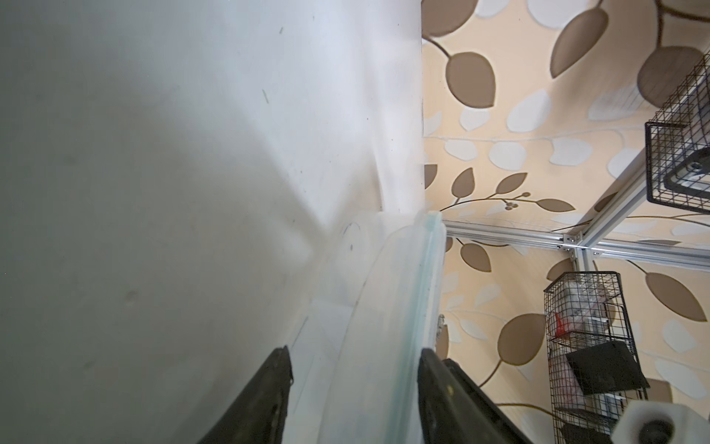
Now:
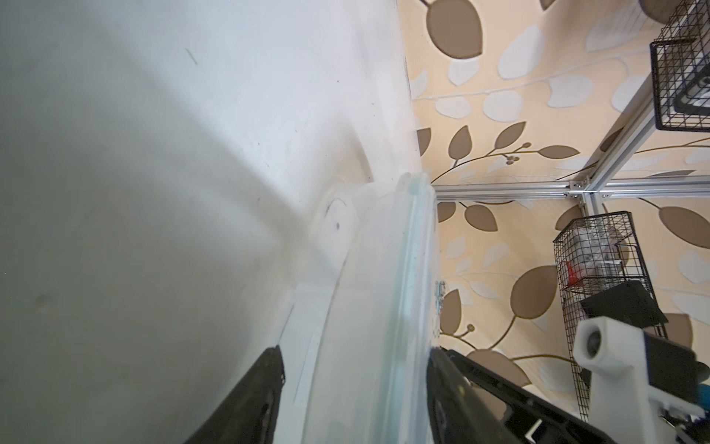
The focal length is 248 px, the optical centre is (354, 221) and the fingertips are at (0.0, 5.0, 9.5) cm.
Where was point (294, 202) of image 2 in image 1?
[321, 224]
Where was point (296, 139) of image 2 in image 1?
[329, 169]
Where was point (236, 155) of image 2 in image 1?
[284, 180]
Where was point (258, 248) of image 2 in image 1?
[288, 263]
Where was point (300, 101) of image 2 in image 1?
[337, 136]
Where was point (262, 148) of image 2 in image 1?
[303, 175]
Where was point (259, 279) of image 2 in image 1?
[285, 290]
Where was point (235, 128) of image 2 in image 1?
[286, 157]
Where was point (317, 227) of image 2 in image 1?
[335, 247]
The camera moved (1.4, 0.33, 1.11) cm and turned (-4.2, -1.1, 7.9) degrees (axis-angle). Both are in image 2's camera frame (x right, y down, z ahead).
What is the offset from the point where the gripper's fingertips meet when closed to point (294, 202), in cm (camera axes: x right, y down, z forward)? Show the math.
Match in image 1: (321, 224)
Lens distortion: small
Without the rotation = (321, 224) rotated by (4.2, 1.1, -7.9) degrees = (325, 210)
Shift in x = 325 - 294 = 31 px
Pixels from centre = 325 - 354 = -29 px
Depth = (focal length * move right - pixels from centre * move ahead) / shift = (248 * 1.4 - (-29) * 1.11) / 31 = (347.2 - (-32.19)) / 31 = 379.39 / 31 = 12.2 cm
Right of the camera = (x - centre x) * depth / focal length = (294 - 354) * 12.2 / 248 = -3.0 cm
Down from the camera = (y - centre y) * depth / focal length = (202 - 221) * 12.2 / 248 = -0.9 cm
Offset = (right, down, depth) - fingertips = (-3.0, -0.9, 12.2) - (0.0, 5.0, 9.5) = (-3.0, -5.9, 2.7) cm
Between the fingers? no
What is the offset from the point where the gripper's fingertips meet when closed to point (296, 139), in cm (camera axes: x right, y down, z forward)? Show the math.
Match in image 1: (329, 169)
Lens distortion: small
Without the rotation = (329, 169) rotated by (4.2, 1.1, -7.9) degrees = (325, 154)
Shift in x = 325 - 296 = 29 px
Pixels from centre = 325 - 354 = -29 px
Depth = (focal length * move right - pixels from centre * move ahead) / shift = (248 * 1.4 - (-29) * 1.11) / 29 = (347.2 - (-32.19)) / 29 = 379.39 / 29 = 13.1 cm
Right of the camera ~ -3.1 cm
Down from the camera ~ -4.1 cm
Offset = (right, down, depth) - fingertips = (-3.1, -4.1, 13.1) - (0.0, 5.0, 9.5) = (-3.1, -9.1, 3.6) cm
Between the fingers? no
